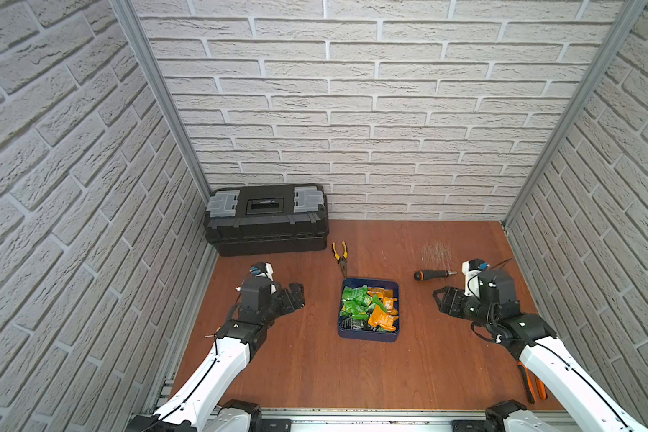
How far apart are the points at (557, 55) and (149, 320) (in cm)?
132.0
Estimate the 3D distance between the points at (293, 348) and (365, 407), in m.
0.262
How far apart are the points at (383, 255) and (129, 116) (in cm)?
84.6
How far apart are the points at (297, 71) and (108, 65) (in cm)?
43.6
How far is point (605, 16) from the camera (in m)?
0.740
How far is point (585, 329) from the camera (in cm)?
86.2
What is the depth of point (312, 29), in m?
0.760
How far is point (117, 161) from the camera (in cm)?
71.0
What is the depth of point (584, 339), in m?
0.870
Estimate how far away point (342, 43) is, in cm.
78.1
